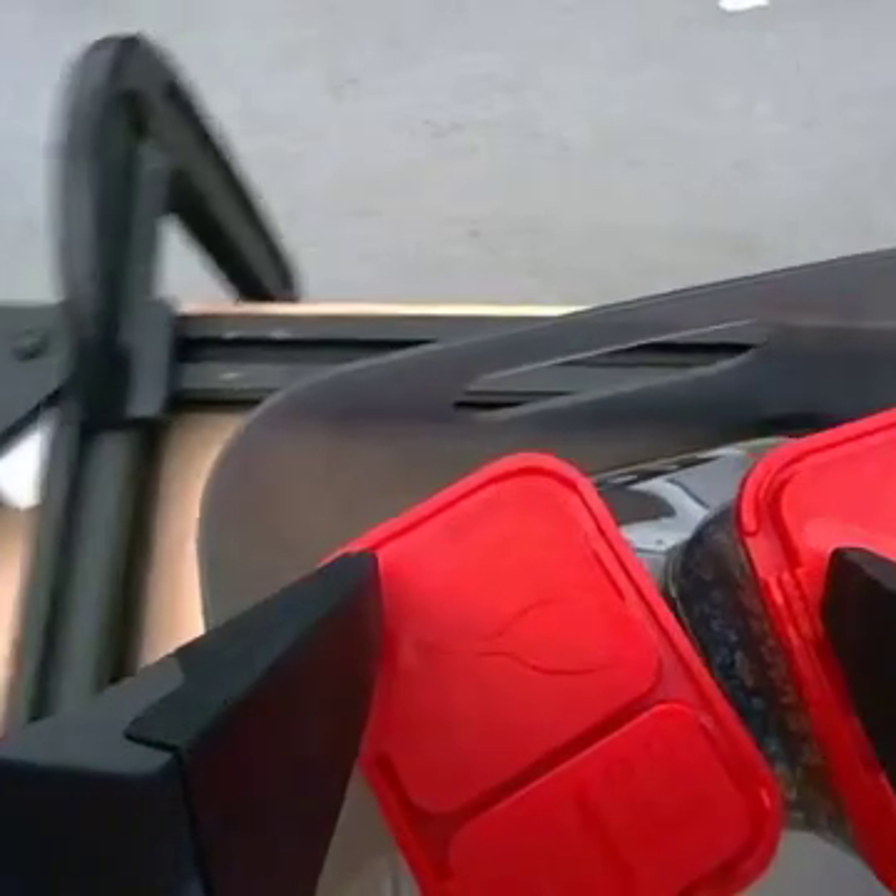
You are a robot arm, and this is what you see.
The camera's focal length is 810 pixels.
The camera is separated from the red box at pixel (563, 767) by 10 cm.
